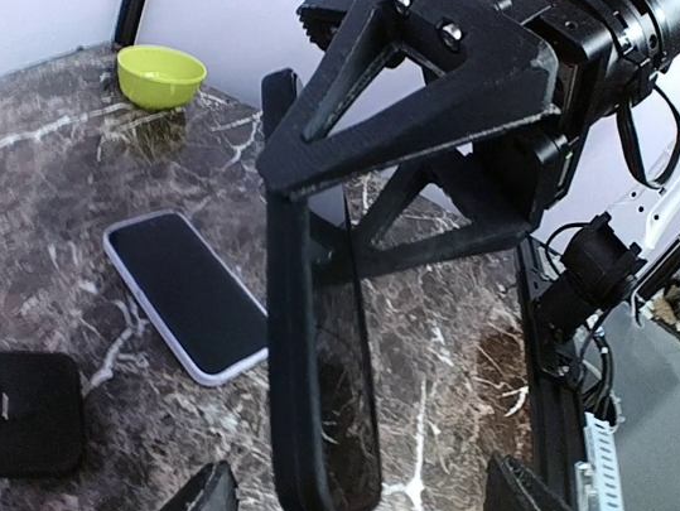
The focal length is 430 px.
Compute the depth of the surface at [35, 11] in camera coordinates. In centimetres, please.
Roughly 41.7 cm
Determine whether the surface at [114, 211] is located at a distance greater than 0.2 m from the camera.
Yes
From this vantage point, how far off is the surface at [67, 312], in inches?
Roughly 9.8 in
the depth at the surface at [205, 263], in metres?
Roughly 0.324 m
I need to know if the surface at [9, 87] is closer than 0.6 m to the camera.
Yes
